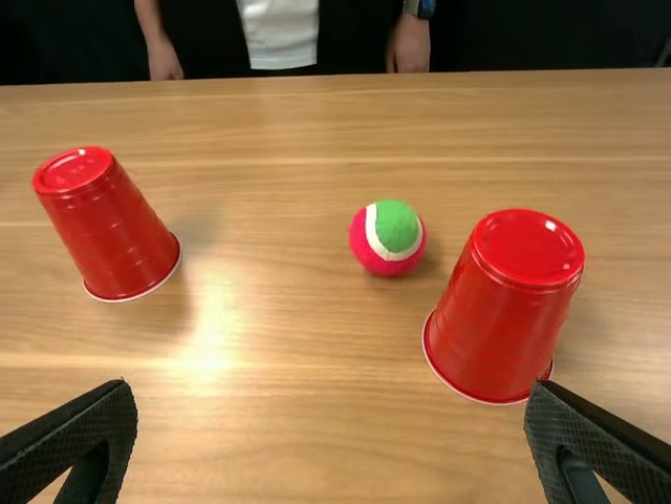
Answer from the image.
What depth does the camera see the surface at (61, 34) at?
=> About 735 mm
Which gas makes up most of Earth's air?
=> Nitrogen
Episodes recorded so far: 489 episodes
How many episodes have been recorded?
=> 489 episodes
Where along the depth axis is the surface at (37, 397), counting from the camera?
=> About 314 mm
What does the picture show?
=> A gripper's two dark fingers reach over a wooden table holding two red cups and a small two-coloured ball, with someone standing at the far side.
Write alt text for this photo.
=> Two red plastic cups and a pink and green ball on a wooden table, with a person standing behind it.
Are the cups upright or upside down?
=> Upside down
Which of the surface at (606, 44) and the red cup at (503, 305) is at the greater distance from the camera?
=> The surface at (606, 44)
what depth is the surface at (329, 134) at
=> About 539 mm
